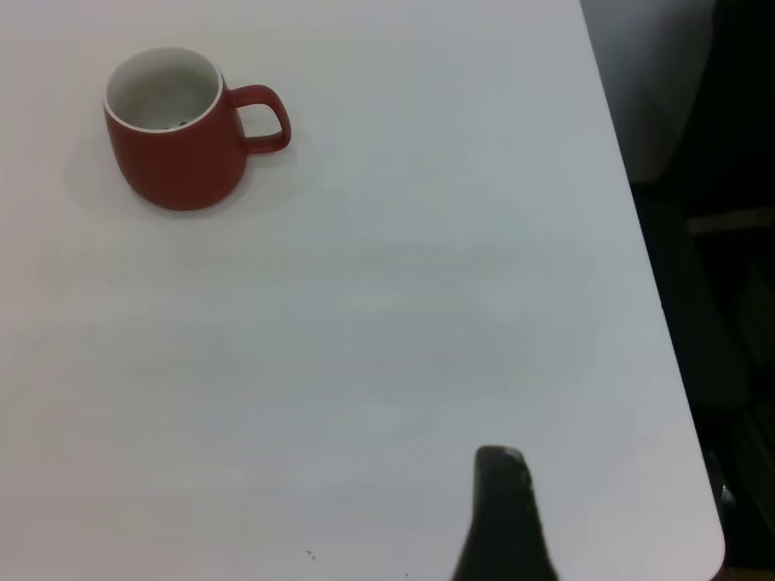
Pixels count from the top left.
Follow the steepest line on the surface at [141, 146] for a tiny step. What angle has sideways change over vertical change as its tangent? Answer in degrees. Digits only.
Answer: 4
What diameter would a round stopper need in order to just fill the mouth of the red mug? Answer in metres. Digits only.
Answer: 0.080
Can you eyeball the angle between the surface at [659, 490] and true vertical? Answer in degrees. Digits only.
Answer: 90
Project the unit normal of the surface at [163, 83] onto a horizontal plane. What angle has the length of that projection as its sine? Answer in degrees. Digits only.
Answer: 85
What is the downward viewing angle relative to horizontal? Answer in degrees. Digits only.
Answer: 61
